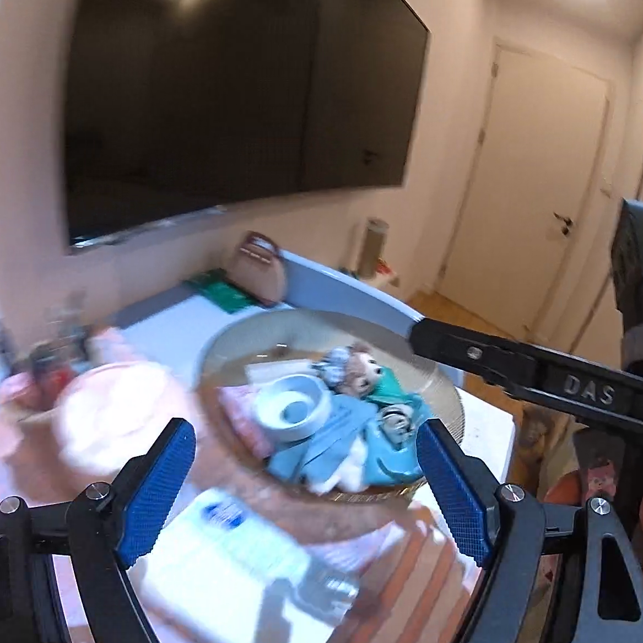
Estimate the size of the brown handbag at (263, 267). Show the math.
Real size ~ 9.5 cm
Edges: (247, 292), (278, 245)
Size in pixels = sqrt((278 - 247)**2 + (292 - 245)**2) = 56 px
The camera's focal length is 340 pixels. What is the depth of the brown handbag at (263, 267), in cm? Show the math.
Depth = focal length * real size / size in pixels = 340 * 9.5 / 56 = 57.7 cm
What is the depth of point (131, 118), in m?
0.27
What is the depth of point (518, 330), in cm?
219.9
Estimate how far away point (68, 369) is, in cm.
17.8
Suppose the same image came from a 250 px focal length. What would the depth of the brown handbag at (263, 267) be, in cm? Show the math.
Depth = focal length * real size / size in pixels = 250 * 9.5 / 56 = 42.4 cm
